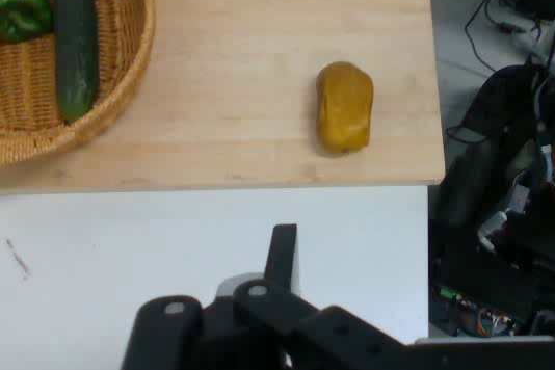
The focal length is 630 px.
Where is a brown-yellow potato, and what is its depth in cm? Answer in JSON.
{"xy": [344, 109], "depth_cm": 59.2}
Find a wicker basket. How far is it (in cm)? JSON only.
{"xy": [126, 46], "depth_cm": 64.6}
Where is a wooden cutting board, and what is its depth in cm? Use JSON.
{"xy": [259, 23], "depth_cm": 66.9}
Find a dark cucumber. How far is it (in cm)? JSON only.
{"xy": [75, 12], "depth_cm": 60.7}
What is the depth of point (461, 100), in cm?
134.8
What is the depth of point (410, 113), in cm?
64.4
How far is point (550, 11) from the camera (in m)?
1.399
